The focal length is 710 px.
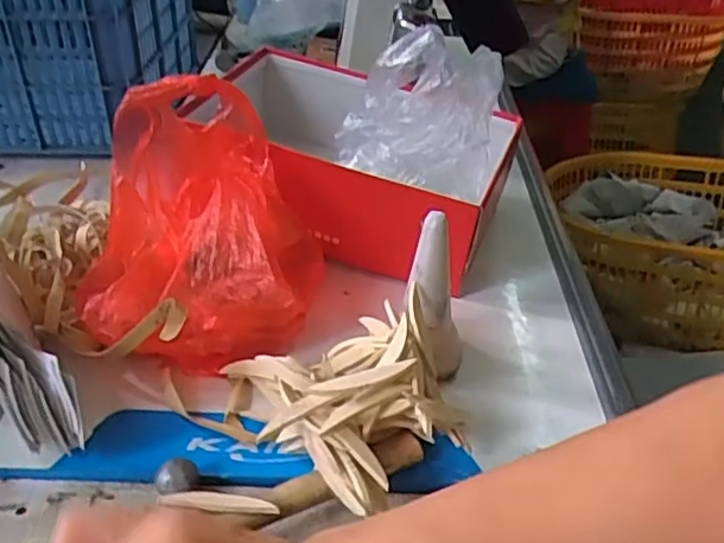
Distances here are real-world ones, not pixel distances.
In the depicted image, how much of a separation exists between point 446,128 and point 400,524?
0.45m

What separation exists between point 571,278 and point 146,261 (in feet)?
1.34

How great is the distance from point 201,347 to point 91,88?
511 millimetres

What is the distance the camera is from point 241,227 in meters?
0.59

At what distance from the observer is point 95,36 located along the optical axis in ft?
2.85

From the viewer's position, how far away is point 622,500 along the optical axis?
0.926ft

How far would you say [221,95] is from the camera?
0.61 metres

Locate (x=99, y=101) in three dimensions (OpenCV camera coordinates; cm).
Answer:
(-34.7, -22.5, 93.1)

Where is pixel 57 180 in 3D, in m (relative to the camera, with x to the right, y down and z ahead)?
(-0.308, -0.092, 0.714)

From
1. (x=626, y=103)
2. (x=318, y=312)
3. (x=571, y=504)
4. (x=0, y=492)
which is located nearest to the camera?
(x=571, y=504)

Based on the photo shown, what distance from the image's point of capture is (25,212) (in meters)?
0.65

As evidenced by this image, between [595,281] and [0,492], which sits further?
[595,281]

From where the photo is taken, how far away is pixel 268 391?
566mm

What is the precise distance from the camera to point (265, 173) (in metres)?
0.66

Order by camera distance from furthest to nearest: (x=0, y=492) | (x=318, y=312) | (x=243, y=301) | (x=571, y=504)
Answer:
(x=318, y=312) → (x=243, y=301) → (x=0, y=492) → (x=571, y=504)

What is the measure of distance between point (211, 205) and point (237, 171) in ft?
0.12

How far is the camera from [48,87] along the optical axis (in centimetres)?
92.1

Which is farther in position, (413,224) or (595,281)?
(595,281)

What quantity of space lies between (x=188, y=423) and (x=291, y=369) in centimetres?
10.4

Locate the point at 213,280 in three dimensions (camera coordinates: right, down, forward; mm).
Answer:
(-127, 8, 601)

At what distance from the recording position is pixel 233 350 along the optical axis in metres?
0.58

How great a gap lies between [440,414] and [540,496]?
211 mm
